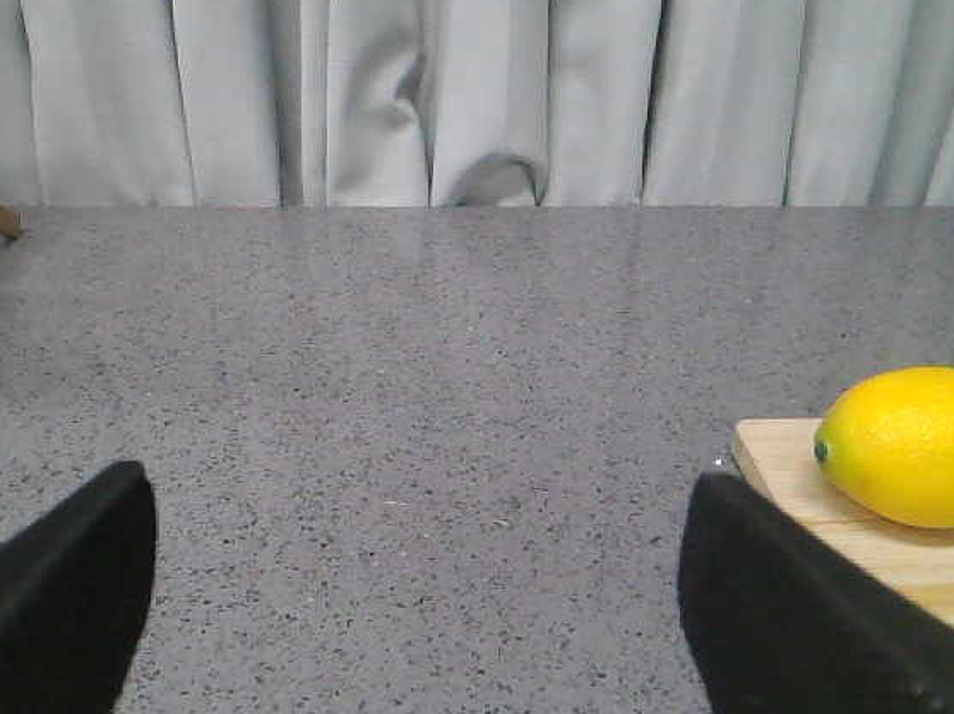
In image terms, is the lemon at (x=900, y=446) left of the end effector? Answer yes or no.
No.

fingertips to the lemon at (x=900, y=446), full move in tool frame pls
Right by 7.5 inches, down by 4.2 inches, forward by 7.6 inches.

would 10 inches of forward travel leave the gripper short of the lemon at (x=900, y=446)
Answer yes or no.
No.

